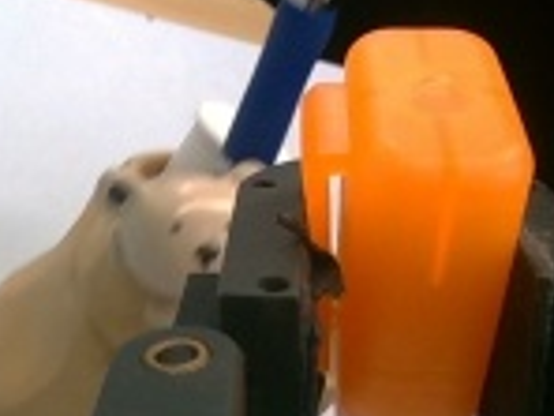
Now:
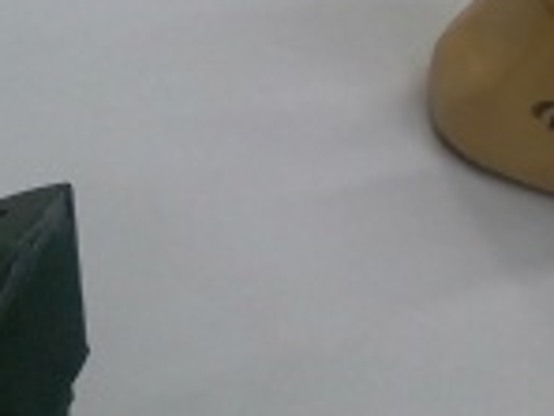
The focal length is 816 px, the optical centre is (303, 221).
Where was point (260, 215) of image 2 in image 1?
out of view
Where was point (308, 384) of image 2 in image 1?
out of view
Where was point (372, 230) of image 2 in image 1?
out of view
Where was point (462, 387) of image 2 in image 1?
out of view
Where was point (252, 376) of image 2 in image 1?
out of view
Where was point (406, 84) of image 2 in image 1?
out of view
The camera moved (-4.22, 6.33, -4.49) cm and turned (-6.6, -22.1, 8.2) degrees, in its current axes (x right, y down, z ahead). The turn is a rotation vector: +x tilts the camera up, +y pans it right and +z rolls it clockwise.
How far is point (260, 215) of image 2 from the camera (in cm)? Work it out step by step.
In image 1: out of view, so can't triangulate
Estimated depth ≈ 22.7 cm
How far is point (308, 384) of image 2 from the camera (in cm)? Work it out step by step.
In image 1: out of view, so can't triangulate
Estimated depth ≈ 19.6 cm
